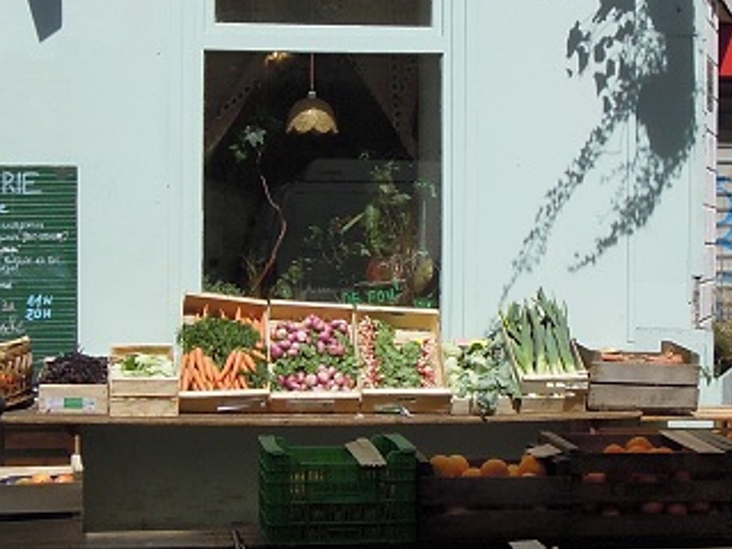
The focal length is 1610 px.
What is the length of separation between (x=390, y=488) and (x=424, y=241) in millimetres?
3163

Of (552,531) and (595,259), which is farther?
(595,259)

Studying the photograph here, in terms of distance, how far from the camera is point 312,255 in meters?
9.23

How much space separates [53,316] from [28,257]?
0.35 m

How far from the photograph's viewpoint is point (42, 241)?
28.6 feet

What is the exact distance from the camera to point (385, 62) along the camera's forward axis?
9.21 meters

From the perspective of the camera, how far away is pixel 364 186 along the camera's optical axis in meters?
9.27

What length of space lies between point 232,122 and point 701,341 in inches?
115

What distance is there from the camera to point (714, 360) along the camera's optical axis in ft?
32.2

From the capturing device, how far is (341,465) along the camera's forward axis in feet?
20.5

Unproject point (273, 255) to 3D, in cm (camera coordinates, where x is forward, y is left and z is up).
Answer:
(917, 53, 11)

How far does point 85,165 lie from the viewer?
8746 millimetres

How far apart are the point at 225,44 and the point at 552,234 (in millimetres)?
2129

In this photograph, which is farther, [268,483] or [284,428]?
[284,428]

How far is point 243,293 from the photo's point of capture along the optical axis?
902cm

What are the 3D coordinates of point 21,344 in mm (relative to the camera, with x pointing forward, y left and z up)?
(8263, 1771, -359)

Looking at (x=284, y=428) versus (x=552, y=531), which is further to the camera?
(x=284, y=428)

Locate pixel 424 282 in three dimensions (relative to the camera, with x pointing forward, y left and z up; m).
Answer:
(9.23, -0.33, -0.04)

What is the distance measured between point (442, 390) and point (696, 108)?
2.35 metres

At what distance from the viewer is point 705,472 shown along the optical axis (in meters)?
6.50

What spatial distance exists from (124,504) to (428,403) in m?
1.77
